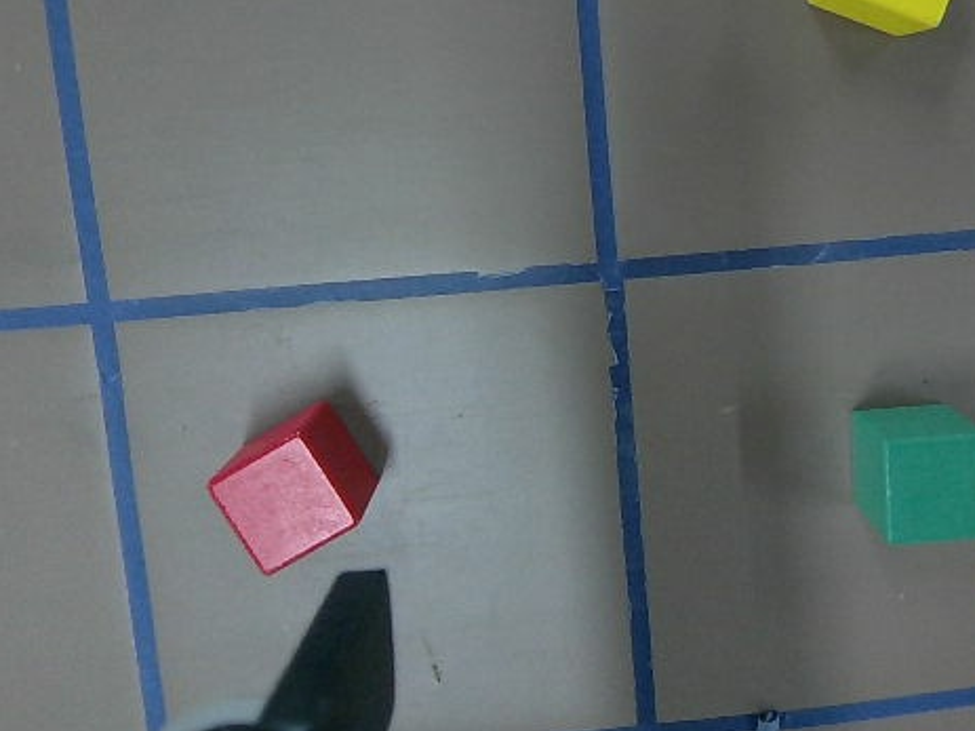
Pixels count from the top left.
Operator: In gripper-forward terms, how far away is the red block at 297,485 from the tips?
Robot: 24.9 cm
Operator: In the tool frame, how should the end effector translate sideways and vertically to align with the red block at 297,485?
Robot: 14.6 cm left; 7.8 cm down
